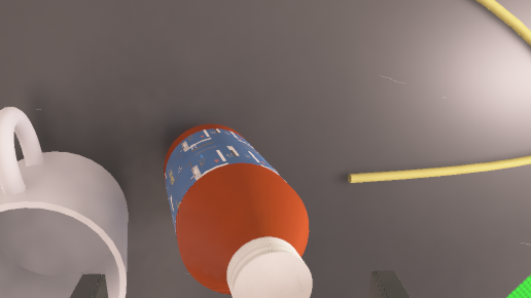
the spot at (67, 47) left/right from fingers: 9.9 centimeters left
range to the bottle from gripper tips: 2.7 centimeters
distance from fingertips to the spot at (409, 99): 21.4 centimeters
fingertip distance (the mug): 18.0 centimeters
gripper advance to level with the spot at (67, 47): 13.5 centimeters
